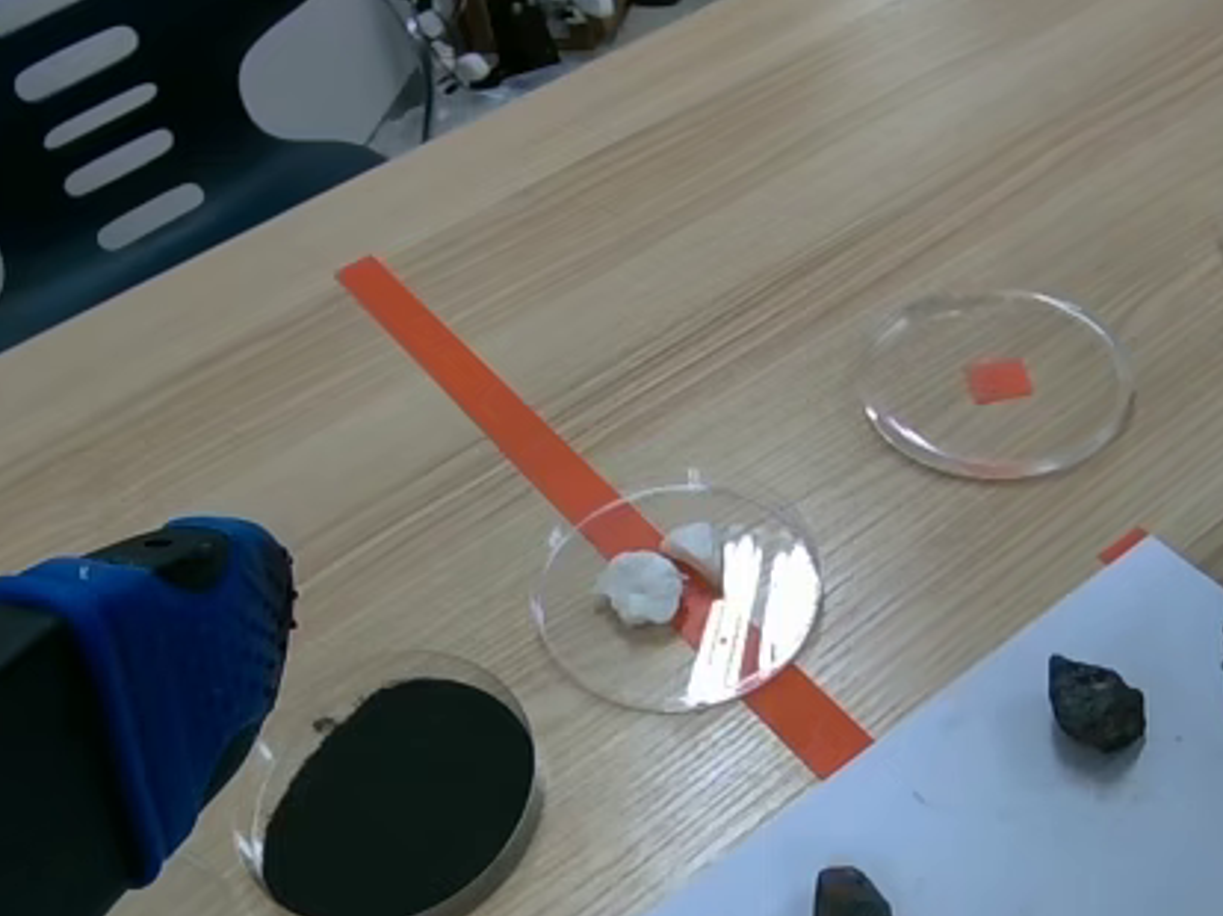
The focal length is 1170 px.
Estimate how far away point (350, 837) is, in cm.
31.3
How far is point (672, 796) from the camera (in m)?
0.32
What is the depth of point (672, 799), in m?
0.32
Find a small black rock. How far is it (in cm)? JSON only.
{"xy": [1094, 701], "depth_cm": 29.8}
